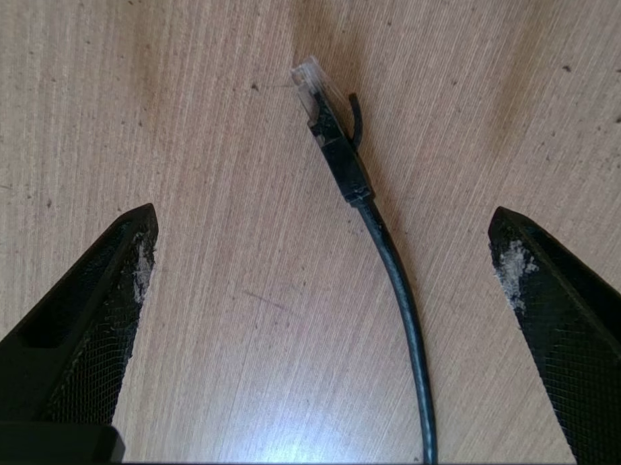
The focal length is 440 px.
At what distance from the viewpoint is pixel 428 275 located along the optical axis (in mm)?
147

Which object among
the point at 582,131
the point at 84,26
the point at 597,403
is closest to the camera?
the point at 597,403

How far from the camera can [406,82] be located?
12.1 cm

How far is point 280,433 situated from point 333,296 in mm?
65

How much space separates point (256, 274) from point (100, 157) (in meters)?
0.06

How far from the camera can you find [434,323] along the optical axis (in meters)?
0.15

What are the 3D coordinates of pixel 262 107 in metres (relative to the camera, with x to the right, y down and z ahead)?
(-0.013, -0.034, 0.120)

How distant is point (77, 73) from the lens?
0.11 metres

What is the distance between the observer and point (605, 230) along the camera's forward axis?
0.14 m

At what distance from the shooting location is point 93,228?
133 mm

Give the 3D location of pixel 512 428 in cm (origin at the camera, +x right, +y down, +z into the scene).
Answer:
(8.0, 7.8, 17.8)

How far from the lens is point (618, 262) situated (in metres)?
0.15

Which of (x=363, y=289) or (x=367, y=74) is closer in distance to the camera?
(x=367, y=74)

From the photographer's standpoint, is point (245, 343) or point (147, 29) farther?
point (245, 343)

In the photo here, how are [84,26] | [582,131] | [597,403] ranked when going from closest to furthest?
[597,403], [84,26], [582,131]

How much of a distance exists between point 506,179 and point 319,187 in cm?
5.6

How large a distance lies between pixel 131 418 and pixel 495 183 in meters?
0.15

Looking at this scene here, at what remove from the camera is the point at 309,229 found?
135 mm

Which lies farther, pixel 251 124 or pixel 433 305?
pixel 433 305

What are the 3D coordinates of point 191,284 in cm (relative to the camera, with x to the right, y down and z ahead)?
(-3.9, 1.7, 14.1)

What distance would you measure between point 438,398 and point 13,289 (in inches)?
6.14

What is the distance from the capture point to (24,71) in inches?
4.48

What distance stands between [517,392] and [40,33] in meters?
0.20
